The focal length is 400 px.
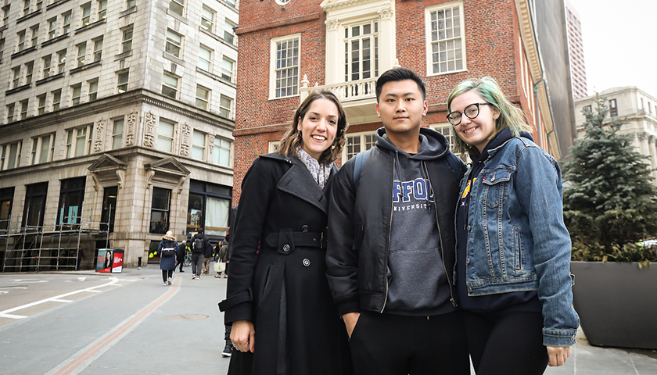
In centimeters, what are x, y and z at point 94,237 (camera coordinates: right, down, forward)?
(-1528, 329, 2581)

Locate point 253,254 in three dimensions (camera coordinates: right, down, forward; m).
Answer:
(-0.45, 0.40, 2.35)

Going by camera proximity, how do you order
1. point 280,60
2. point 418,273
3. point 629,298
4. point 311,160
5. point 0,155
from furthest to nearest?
point 0,155, point 280,60, point 629,298, point 311,160, point 418,273

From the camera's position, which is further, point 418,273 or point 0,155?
point 0,155

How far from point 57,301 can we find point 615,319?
11.2 m

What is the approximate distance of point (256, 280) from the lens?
2.33 m

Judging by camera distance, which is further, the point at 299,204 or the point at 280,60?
the point at 280,60

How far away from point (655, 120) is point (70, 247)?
99.1 meters

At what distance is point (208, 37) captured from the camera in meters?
31.3

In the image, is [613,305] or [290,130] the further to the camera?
[613,305]

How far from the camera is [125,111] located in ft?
88.3

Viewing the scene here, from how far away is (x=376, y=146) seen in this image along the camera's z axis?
8.12 feet

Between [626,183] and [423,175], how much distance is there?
20.3ft

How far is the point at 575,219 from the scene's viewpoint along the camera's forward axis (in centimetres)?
685

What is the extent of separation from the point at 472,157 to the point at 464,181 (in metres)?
0.25

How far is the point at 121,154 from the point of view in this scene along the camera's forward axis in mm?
26078

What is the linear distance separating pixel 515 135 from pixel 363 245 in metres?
1.05

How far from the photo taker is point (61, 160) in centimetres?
2972

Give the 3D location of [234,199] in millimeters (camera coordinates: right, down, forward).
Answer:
(-3878, 499, 16281)

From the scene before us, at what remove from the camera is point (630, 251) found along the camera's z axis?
5.30 m

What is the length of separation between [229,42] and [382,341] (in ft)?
114

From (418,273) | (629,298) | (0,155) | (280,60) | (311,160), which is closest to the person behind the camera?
(418,273)

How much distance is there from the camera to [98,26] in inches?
1193
